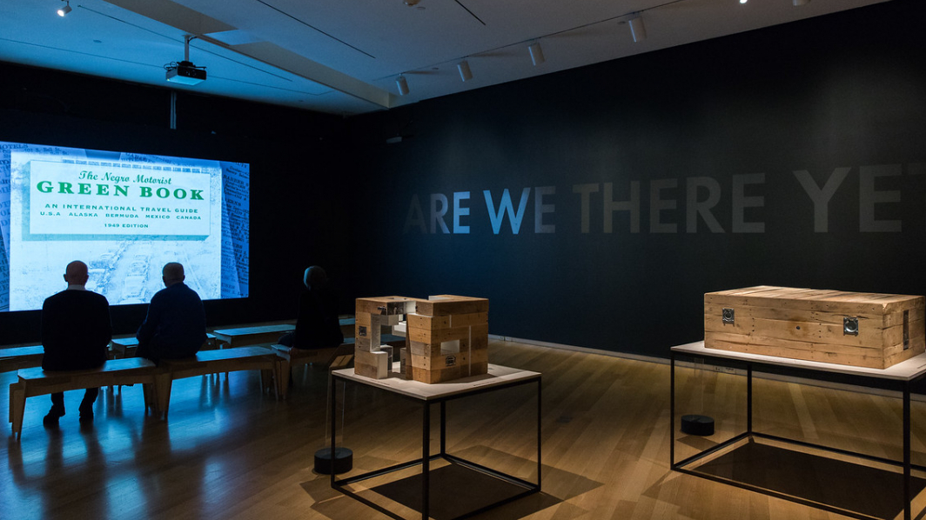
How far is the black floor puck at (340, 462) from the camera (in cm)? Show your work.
Edge pixels: (314, 460), (352, 460)
Actual size ≈ 23.7 cm
Size in the image = 352 - 314 = 38 px
Focal length ≈ 600 px
Depth = focal length · actual size / size in the image = 600 · 23.7 / 38 = 374.2 cm
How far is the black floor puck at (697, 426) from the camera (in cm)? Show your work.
Edge pixels: (680, 424), (714, 426)
Actual size ≈ 25.0 cm
Size in the image = √((714 - 680)² + (426 - 424)²) = 34 px
Depth = focal length · actual size / size in the image = 600 · 25.0 / 34 = 441.2 cm
